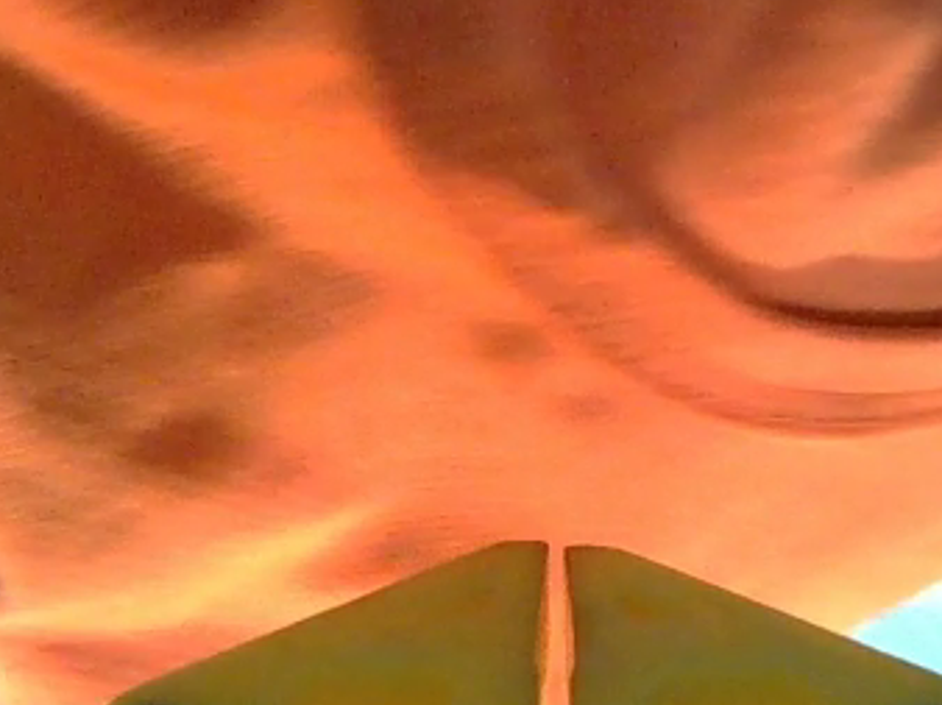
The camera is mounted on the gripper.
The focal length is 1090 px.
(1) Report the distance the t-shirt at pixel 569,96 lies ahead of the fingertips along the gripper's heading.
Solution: 2.8 centimeters.
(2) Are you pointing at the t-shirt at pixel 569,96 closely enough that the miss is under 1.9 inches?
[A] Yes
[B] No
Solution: [A] Yes
